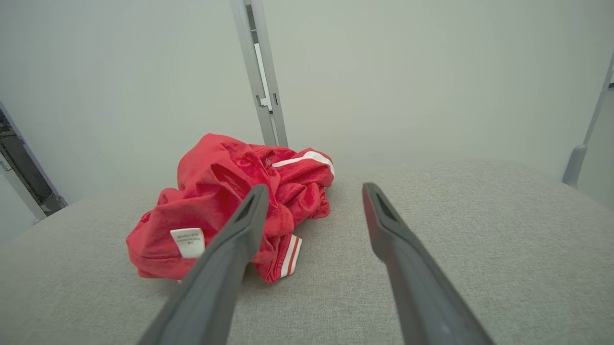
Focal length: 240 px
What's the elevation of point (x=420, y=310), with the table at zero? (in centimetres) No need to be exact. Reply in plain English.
Its height is 16cm.
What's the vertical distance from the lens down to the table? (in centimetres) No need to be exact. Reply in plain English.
It's 22cm up.
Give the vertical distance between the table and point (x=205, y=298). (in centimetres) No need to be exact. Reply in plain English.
It's 17cm up.
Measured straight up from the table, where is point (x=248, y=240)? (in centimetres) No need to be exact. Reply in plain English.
It's 17cm up.
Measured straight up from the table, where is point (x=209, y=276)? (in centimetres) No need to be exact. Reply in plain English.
Its height is 17cm.
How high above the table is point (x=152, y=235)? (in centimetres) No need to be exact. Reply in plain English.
Its height is 9cm.
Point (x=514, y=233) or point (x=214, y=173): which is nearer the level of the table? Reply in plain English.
Point (x=514, y=233) is lower.
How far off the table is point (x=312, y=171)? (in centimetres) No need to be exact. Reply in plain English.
Its height is 7cm.
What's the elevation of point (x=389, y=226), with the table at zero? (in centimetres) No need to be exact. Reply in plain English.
Its height is 16cm.
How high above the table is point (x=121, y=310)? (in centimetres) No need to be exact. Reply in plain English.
It's 0cm up.
